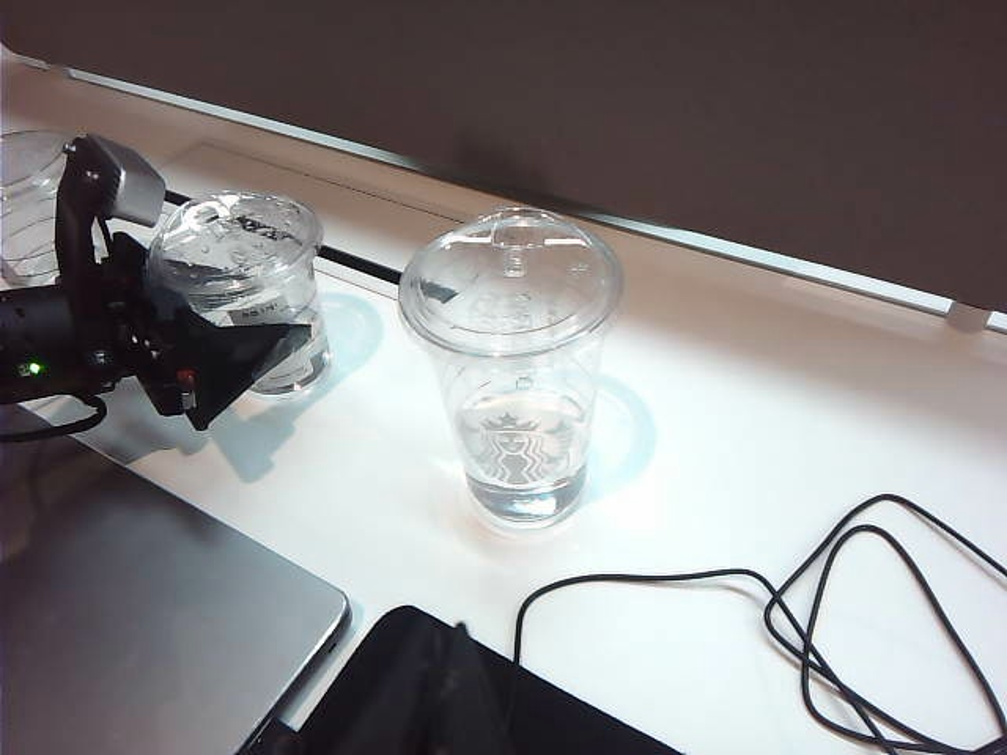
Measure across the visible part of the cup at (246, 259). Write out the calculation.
True size ≈ 12.4 cm
Endpoints: (196, 200), (329, 355)
Apparent size = sqrt((329 - 196)^2 + (355 - 200)^2) = 204 px
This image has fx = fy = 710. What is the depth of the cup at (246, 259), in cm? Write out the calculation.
Distance = focal length * true size / apparent size = 710 * 12.4 / 204 = 43.2 cm
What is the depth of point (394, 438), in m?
0.435
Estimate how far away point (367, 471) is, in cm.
41.8
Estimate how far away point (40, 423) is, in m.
0.436
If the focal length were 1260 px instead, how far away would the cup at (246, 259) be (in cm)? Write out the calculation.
Distance = focal length * true size / apparent size = 1260 * 12.4 / 204 = 76.6 cm
